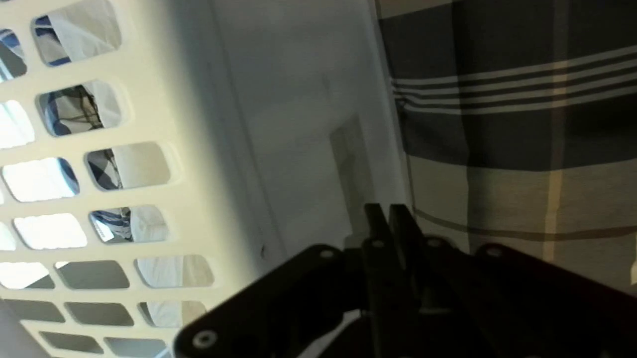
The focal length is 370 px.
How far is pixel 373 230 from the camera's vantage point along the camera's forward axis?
0.142m

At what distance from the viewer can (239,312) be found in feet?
0.308

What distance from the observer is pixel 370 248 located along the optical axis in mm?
126

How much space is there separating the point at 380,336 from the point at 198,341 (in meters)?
0.042

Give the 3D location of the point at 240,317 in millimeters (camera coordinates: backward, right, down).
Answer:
(-92, -20, 34)

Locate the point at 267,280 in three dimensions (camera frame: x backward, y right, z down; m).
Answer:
(-0.108, -0.016, 0.029)

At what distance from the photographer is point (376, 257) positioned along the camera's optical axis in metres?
0.119

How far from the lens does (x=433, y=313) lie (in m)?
0.098

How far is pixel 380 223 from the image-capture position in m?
0.148

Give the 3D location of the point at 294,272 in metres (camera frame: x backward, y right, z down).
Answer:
(-0.112, -0.008, 0.028)

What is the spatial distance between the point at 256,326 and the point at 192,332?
15mm

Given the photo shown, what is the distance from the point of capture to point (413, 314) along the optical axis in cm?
8.8

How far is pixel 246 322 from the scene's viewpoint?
90 millimetres

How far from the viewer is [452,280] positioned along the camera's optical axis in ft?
0.331
